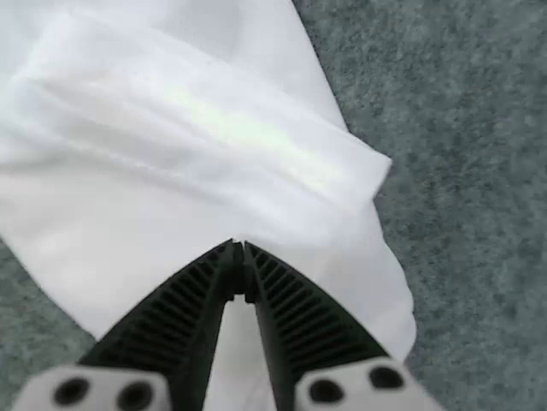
Prompt: So which is further, point [410, 48] or point [127, 342]?
Response: point [410, 48]

Prompt: I'm trying to figure out if point [465, 384] or point [21, 195] is closer to the camera. Which?
Response: point [21, 195]

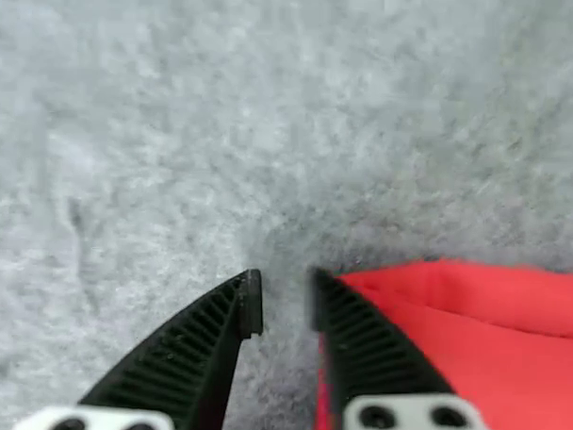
Prompt: I'm trying to figure out if point [346, 407] or point [286, 185] is closer to the camera. Which?
Response: point [346, 407]

